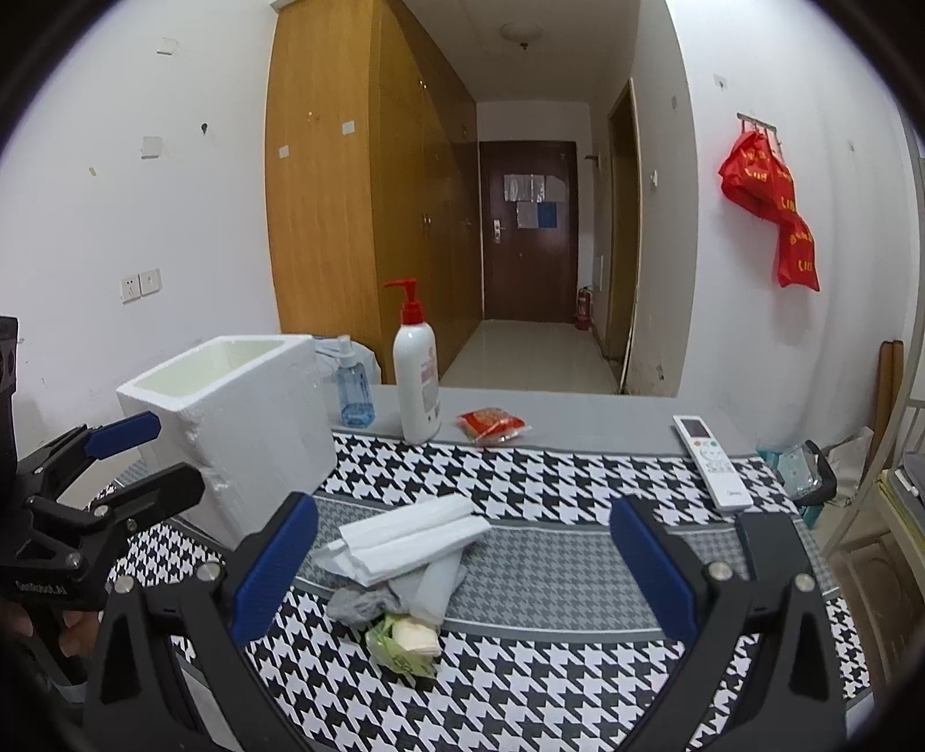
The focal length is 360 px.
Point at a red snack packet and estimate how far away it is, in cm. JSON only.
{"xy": [492, 426], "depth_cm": 42.9}
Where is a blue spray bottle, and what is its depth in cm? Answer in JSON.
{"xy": [354, 385], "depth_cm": 46.6}
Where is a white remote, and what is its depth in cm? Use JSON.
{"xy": [714, 463], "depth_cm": 33.0}
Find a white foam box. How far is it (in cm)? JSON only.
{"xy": [243, 417], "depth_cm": 25.4}
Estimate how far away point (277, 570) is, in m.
0.077
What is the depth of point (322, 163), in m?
1.225
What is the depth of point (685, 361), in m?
1.166
